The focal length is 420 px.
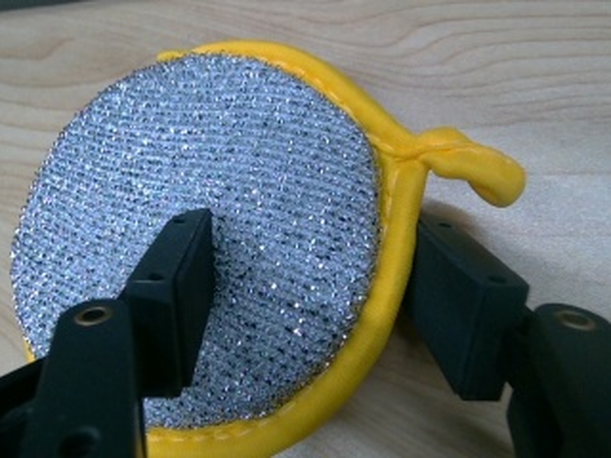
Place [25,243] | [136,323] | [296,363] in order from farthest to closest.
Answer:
[25,243], [296,363], [136,323]

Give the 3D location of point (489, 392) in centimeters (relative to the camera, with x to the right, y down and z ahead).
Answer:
(3.2, 2.9, 7.5)

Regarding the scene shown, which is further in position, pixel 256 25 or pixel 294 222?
pixel 256 25

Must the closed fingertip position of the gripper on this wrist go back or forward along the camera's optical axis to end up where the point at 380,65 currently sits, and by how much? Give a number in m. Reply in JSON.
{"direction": "forward", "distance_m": 0.024}

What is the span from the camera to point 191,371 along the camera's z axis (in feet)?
0.237

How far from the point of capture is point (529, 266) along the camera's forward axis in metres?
0.112

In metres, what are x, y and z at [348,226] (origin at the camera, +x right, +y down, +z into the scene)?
(0.010, -0.001, 0.096)

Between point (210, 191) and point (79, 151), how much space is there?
0.155ft

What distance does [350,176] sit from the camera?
3.89 inches

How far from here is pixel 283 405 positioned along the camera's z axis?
94 millimetres

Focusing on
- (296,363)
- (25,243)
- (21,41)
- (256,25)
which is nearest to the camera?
(296,363)

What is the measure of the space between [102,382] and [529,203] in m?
0.111

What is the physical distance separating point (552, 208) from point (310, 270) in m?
0.068

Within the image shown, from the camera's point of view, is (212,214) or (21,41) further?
(21,41)

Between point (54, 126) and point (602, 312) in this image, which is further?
point (54, 126)

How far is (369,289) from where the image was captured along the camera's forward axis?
95 mm

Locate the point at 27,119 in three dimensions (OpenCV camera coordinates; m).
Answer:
(-0.121, -0.048, 0.171)

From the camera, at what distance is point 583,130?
0.384ft

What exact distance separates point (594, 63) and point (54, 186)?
0.159 meters

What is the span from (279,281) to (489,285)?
44 mm

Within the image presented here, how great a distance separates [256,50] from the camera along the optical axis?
0.121 m

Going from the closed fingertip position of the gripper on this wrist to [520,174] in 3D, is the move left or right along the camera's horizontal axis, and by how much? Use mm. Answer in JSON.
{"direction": "right", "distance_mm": 42}

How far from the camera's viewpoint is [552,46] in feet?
0.411

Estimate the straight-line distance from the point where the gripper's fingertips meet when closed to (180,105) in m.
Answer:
0.056

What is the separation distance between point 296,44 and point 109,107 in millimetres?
68

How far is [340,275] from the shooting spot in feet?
0.307

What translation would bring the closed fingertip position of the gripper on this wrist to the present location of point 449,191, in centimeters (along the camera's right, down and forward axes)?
(4.0, -1.7, 0.8)
